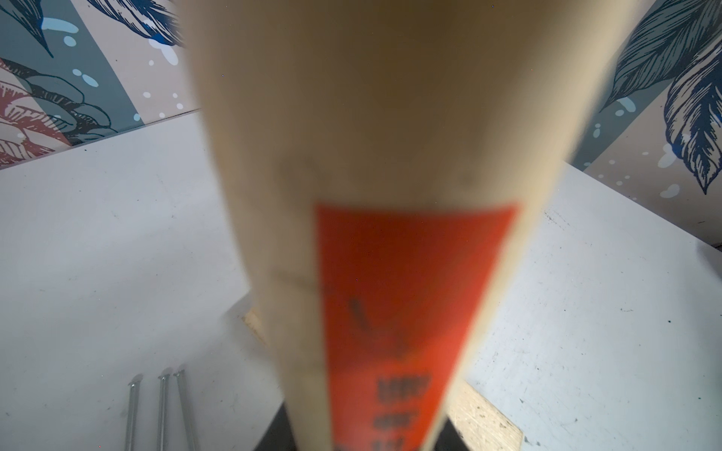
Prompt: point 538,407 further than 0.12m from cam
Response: Yes

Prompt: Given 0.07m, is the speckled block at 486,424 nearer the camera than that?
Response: No

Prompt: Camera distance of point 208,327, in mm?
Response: 223mm

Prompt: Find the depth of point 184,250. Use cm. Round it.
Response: 26cm

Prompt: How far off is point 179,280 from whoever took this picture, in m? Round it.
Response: 0.24m

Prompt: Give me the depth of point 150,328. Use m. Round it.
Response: 0.22m

